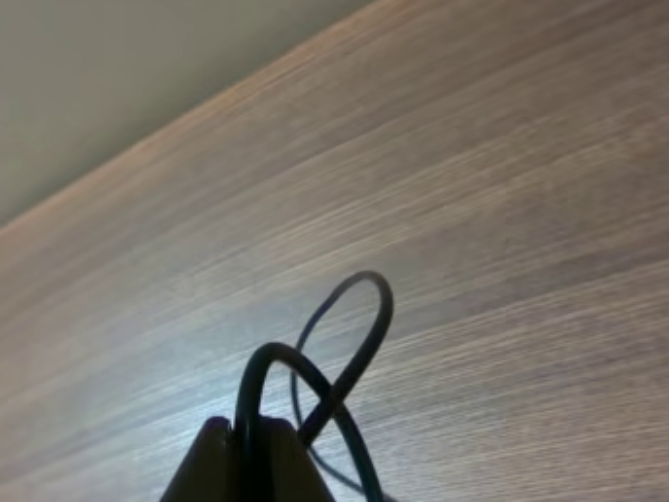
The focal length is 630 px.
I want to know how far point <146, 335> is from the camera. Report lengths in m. Its depth is about 0.455 meters.
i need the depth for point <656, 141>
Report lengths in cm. The camera is 32.4 centimeters from point <656, 141>.
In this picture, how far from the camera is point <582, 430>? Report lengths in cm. About 30.8 centimeters from the camera.
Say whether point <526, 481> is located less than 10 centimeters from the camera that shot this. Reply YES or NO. NO
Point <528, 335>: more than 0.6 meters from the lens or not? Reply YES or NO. NO
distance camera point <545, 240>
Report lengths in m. Maybe 0.337 meters.
